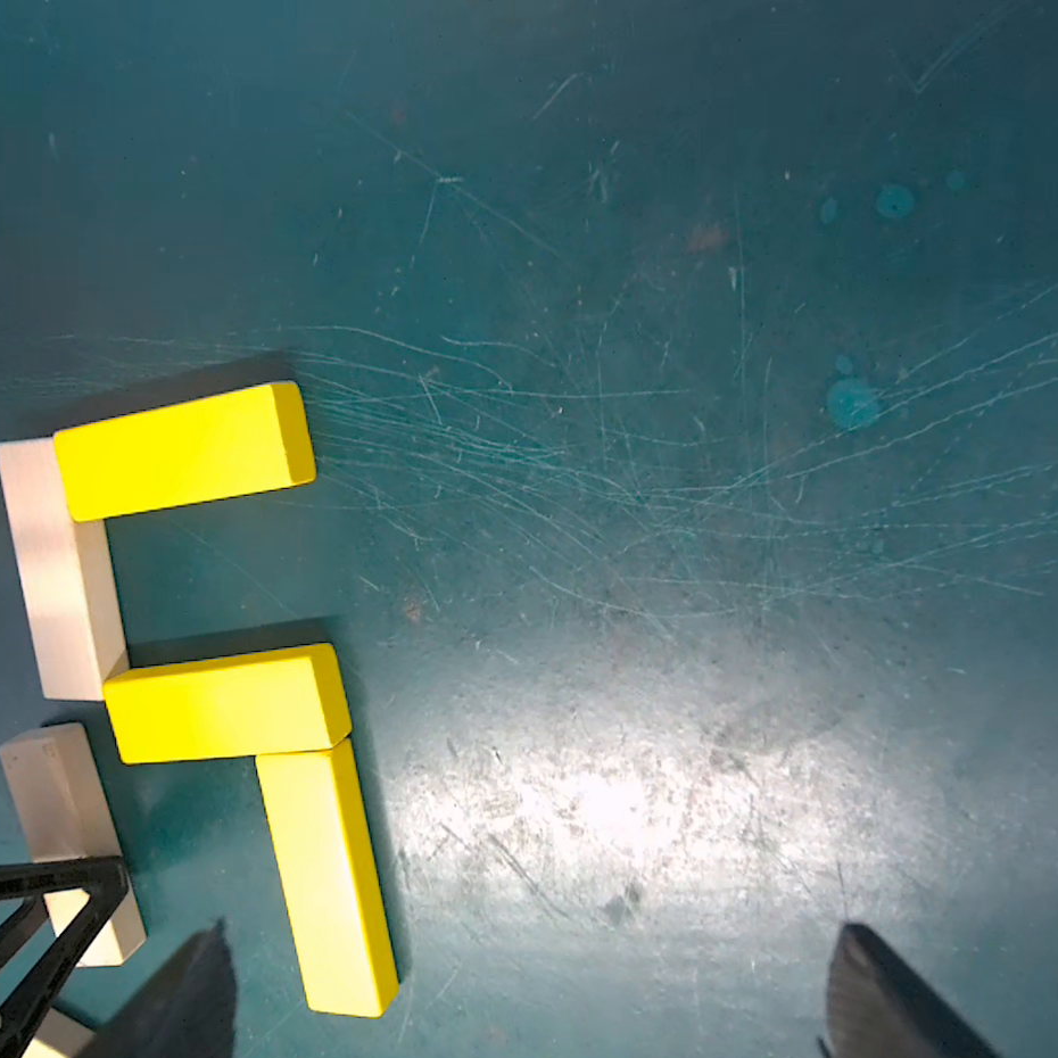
Could you tell me the width of the yellow bar near (261, 702)? Answer in cm. No need to be exact. Just the number.
3
how far away is the yellow block near (215, 446) from the camera in this shot
Answer in cm. No need to be exact. Just the number.
24
So how far is the yellow bar near (261, 702) from the yellow block near (215, 446)? Answer in cm. No need to be exact. Just the number.
8
